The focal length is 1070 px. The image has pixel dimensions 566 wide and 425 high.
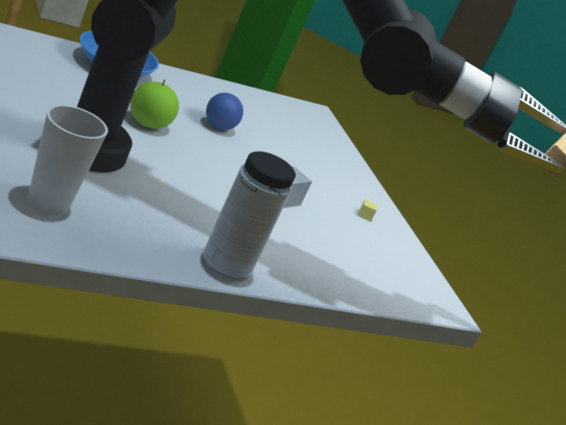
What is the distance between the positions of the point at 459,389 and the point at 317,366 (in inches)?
15.59

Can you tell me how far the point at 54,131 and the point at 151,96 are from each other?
1.081 feet

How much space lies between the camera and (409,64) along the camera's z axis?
1.201 m

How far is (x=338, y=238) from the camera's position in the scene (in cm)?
148.2

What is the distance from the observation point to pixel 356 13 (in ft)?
3.986

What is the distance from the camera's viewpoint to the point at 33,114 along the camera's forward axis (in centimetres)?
142.7

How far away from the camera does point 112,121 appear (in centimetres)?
135.2

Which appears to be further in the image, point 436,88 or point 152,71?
point 152,71

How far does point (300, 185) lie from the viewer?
1489 millimetres

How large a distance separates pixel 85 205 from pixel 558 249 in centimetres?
261.5

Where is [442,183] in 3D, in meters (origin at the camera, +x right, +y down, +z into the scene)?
(0.551, -0.101, 3.705)

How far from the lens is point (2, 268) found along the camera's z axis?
1136 mm

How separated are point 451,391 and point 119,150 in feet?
4.779

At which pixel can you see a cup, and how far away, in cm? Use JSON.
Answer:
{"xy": [64, 157], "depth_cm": 119.3}

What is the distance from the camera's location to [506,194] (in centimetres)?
386.6

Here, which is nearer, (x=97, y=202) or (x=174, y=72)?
(x=97, y=202)

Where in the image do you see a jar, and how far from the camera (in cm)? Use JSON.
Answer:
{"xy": [249, 214], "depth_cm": 123.1}

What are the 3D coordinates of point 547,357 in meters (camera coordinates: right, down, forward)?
(0.722, 0.395, 2.931)

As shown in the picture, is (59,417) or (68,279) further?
(59,417)
